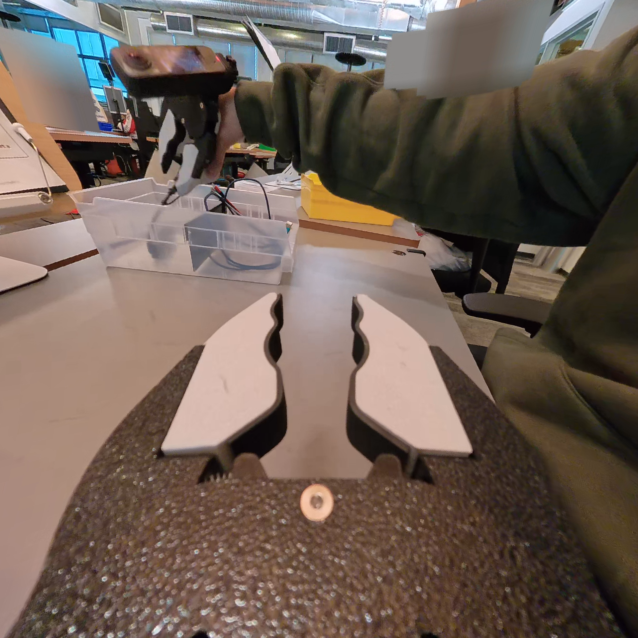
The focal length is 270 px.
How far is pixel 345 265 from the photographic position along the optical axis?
0.538 meters

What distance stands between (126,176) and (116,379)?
5.919 meters

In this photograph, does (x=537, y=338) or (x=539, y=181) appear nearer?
(x=539, y=181)

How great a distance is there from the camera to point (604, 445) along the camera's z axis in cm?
20.7

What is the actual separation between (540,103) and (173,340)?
435 mm

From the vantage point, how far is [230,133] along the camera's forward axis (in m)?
0.366

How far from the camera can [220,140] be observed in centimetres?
36.9

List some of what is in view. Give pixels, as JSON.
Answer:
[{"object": "clear bin", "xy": [138, 228]}]

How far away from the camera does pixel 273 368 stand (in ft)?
0.273

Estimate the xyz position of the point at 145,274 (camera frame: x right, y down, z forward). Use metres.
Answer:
(-0.260, -0.066, 0.401)

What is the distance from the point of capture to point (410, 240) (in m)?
0.727

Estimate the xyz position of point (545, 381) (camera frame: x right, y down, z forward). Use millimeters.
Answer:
(218, 61, 257)

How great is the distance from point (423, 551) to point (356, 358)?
2.74 inches

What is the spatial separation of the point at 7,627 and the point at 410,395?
20.2cm

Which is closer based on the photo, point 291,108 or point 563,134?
point 563,134

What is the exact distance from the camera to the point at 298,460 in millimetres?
196

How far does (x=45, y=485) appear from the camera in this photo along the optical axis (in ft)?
0.534

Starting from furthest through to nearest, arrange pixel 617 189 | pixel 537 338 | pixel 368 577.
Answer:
pixel 537 338 > pixel 617 189 > pixel 368 577
